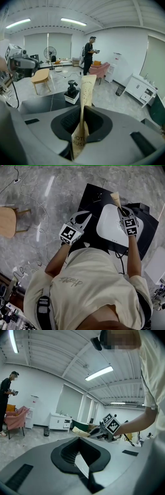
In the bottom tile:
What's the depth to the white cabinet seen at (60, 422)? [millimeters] 2097
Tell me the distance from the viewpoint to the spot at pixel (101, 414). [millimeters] 5150
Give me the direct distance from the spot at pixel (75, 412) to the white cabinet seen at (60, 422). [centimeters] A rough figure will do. 145
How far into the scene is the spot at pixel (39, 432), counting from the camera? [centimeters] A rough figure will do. 147
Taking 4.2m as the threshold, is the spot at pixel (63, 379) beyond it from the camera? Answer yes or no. No
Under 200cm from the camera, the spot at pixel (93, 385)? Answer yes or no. No
